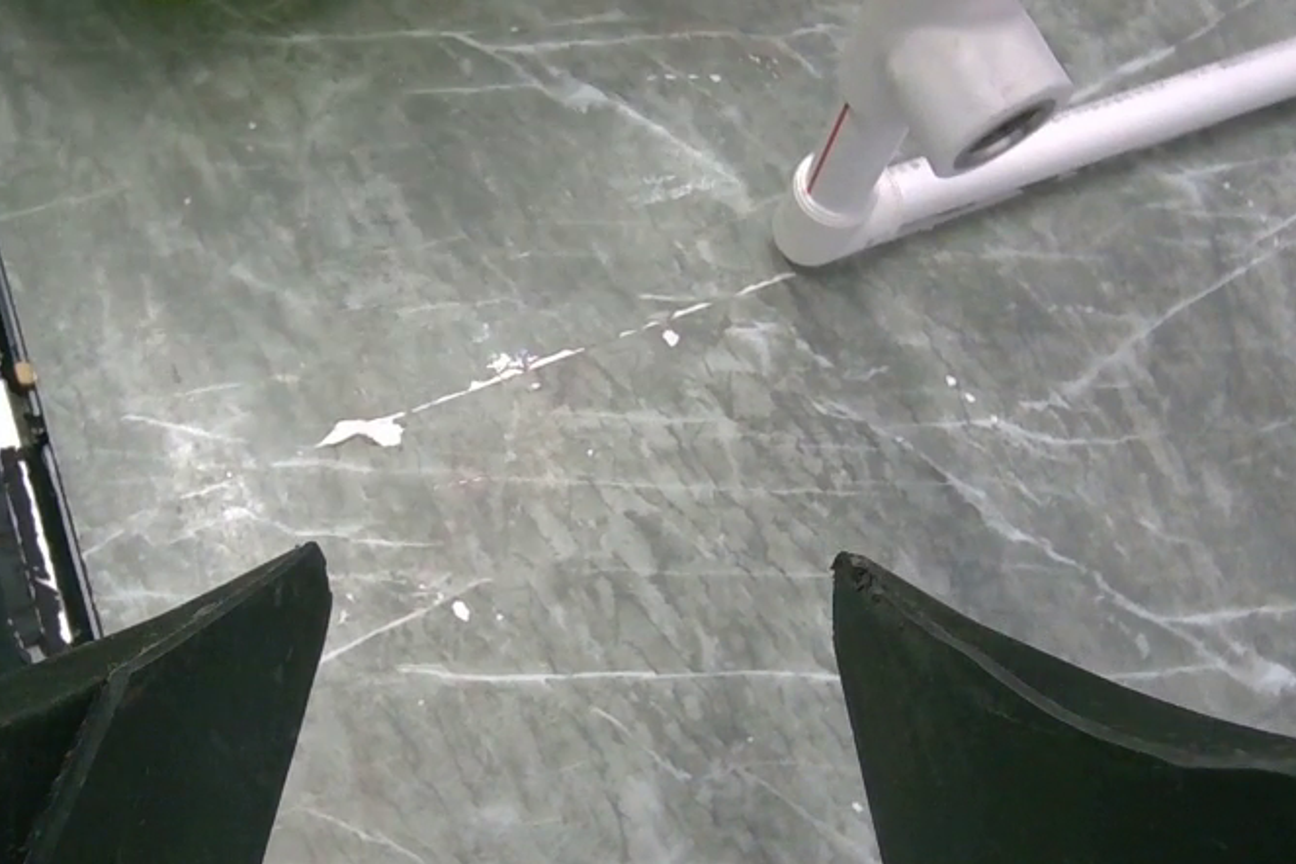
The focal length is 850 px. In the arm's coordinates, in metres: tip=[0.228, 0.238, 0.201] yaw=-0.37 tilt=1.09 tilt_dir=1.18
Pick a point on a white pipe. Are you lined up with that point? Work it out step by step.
White pipe: at (1169, 108)
Going straight down, the gripper lands at: (579, 619)
Gap right in the picture: about 0.258 m
Gap up in the picture: about 0.220 m
Picture right, in the arm's axes = (cos(yaw), sin(yaw)) = (cos(-0.37), sin(-0.37)) = (0.932, -0.362)
Picture up, in the arm's axes = (-sin(yaw), cos(yaw)) = (0.362, 0.932)
Move = gap right * picture right + gap up * picture up = 0.258 * (0.932, -0.362) + 0.220 * (0.362, 0.932) = (0.320, 0.112) m
Goal = tip + move = (0.228, 0.238) + (0.320, 0.112) = (0.548, 0.350) m
Distance to move = sqrt(0.320^2 + 0.112^2) = 0.339 m
Lined up (within 0.02 m)? 0.339 >= 0.02, so no
